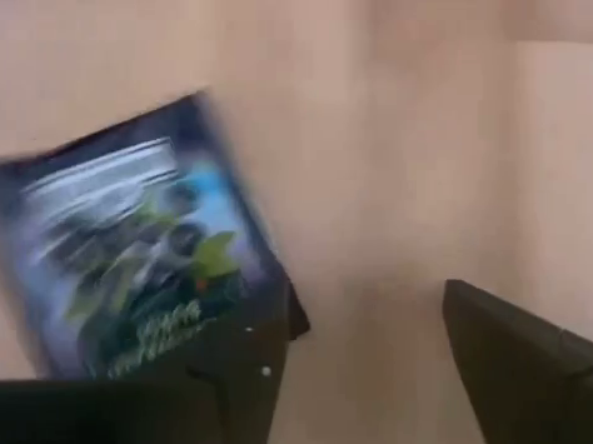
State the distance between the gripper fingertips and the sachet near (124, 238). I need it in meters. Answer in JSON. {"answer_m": 0.072}
